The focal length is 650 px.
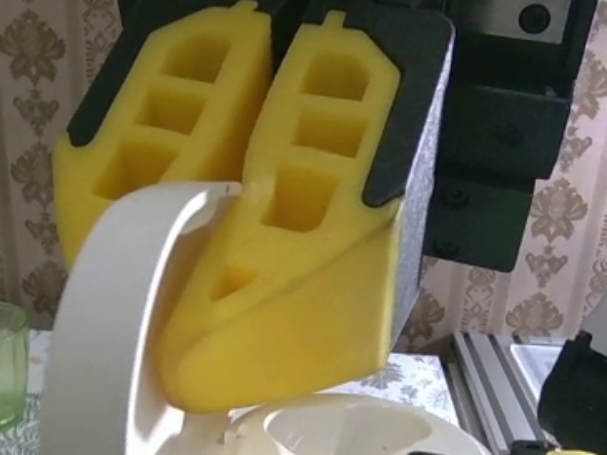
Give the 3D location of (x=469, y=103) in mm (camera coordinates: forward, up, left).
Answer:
(135, 26, -35)

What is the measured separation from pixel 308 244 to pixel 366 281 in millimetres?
10

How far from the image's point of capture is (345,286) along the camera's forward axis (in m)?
0.09

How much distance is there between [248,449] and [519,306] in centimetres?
70.5

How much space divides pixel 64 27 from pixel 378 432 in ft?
2.19

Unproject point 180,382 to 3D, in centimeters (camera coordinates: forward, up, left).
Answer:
(7.8, -1.9, 1.5)

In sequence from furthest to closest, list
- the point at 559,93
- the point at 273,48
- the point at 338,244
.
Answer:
the point at 559,93 > the point at 273,48 > the point at 338,244

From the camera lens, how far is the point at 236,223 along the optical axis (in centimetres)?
8.9

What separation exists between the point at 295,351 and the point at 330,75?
4.6 cm

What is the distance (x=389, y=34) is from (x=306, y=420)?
0.06 meters

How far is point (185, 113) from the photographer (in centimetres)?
10.6

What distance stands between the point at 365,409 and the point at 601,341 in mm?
358

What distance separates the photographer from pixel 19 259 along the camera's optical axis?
2.451 ft

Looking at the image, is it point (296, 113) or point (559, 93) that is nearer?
point (296, 113)

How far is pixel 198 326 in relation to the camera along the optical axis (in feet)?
0.26

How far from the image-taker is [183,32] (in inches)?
4.41

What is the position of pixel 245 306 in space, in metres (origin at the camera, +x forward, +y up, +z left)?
(0.082, -0.010, 0.007)

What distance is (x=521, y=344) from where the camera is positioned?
0.72 meters

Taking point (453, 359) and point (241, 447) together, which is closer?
point (241, 447)

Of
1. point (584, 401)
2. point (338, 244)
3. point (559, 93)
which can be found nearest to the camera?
point (338, 244)

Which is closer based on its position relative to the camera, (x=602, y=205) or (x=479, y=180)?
(x=479, y=180)

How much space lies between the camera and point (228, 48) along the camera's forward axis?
110 mm

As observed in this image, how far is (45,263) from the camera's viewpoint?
748mm
